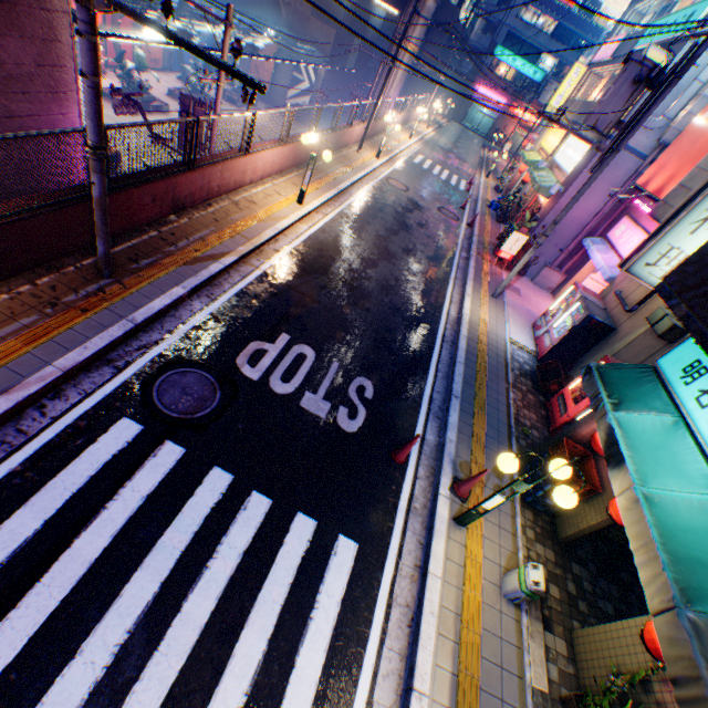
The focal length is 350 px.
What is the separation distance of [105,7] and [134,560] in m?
6.54

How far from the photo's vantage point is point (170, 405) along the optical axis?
5773 mm

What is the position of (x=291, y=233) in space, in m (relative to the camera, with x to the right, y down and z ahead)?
(-1.96, -3.76, 11.10)

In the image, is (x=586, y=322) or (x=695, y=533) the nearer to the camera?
(x=695, y=533)

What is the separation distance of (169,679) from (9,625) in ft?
5.52

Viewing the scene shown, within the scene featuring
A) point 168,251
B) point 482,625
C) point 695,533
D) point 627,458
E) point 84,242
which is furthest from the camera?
point 168,251

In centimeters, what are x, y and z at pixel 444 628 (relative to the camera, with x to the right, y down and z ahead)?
(126, 383, 494)

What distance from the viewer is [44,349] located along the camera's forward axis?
5.36 m

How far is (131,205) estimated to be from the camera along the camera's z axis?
7.44 m

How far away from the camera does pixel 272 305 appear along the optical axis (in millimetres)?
8445

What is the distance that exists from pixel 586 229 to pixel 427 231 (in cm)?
648

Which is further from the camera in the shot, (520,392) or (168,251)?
(520,392)

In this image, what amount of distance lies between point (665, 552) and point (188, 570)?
5.40 metres

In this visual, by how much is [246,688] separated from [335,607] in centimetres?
131

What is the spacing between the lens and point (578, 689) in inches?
202

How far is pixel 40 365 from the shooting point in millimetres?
5168

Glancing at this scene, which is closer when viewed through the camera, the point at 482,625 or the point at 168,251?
the point at 482,625

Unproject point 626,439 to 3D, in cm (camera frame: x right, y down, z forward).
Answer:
(379, 119, 492)

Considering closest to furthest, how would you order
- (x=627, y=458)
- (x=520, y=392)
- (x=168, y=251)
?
(x=627, y=458) < (x=168, y=251) < (x=520, y=392)

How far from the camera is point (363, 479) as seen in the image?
6262 millimetres

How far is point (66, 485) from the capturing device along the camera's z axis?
4512 mm

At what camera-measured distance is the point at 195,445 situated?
5.50 m

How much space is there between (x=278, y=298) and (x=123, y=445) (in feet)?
15.6
